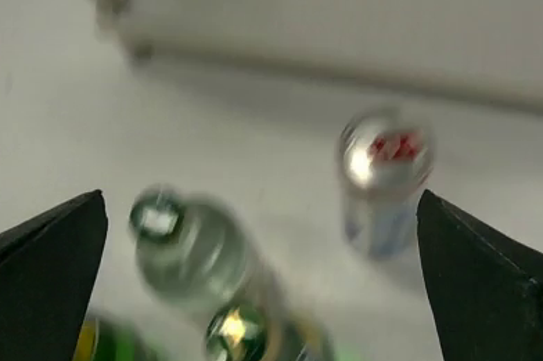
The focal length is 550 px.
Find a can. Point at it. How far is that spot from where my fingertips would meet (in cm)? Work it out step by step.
Where the fingertips would meet: pixel (259, 208), depth ~ 14.9 cm
Can: pixel (385, 150), depth ~ 30.8 cm
Ahead = object depth - fingertip depth = 30.8 - 14.9 = 15.9 cm
Right of the fingertips ~ 6.6 cm
Down from the fingertips ~ -1.3 cm
Total distance = sqrt(ahead**2 + right**2 + down**2) = sqrt(15.9**2 + 6.6**2 + (-1.3)**2) = 17.3 cm
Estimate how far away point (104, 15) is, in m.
0.458
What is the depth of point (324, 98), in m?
0.487
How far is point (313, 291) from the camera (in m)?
0.408
